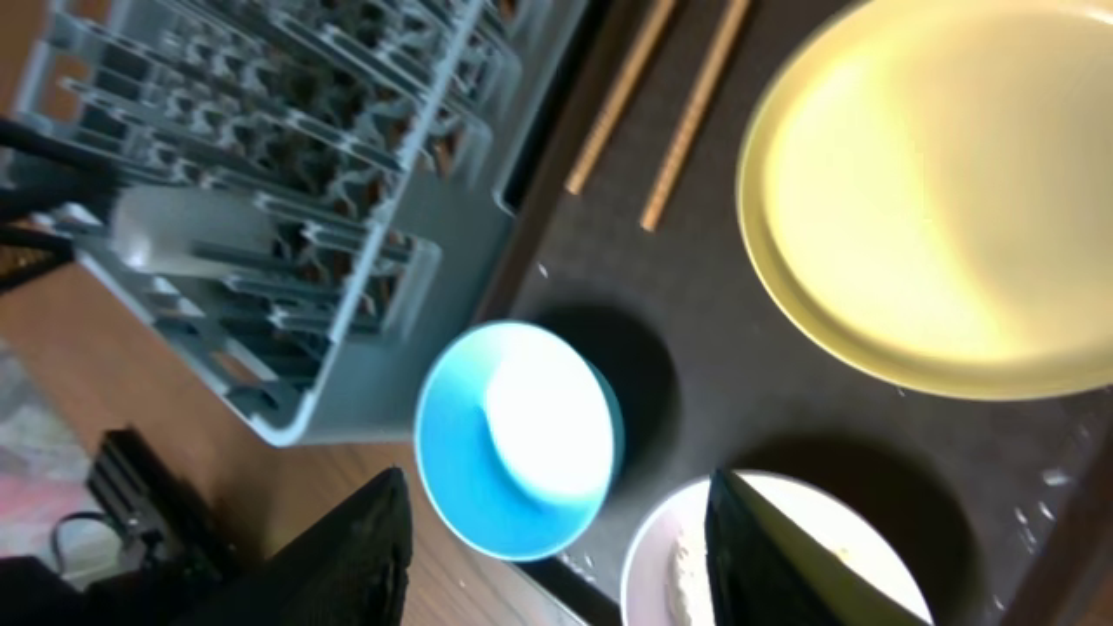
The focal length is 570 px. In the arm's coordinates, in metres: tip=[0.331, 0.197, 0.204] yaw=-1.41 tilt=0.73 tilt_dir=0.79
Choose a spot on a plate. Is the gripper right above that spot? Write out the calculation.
Plate: pixel (926, 181)
Where the gripper would land: (752, 435)
Offset right in the picture: about 0.081 m
Offset up in the picture: about 0.116 m
Picture right, in the arm's axes = (cos(yaw), sin(yaw)) = (cos(-1.41), sin(-1.41)) = (0.160, -0.987)
Picture up, in the arm's axes = (-sin(yaw), cos(yaw)) = (0.987, 0.160)
Move = offset right * picture right + offset up * picture up = 0.081 * (0.160, -0.987) + 0.116 * (0.987, 0.160) = (0.127, -0.061) m
Goal = tip + move = (0.331, 0.197) + (0.127, -0.061) = (0.458, 0.136) m
Distance to move = sqrt(0.127^2 + (-0.061)^2) = 0.141 m
Lined up (within 0.02 m)? 0.141 >= 0.02, so no
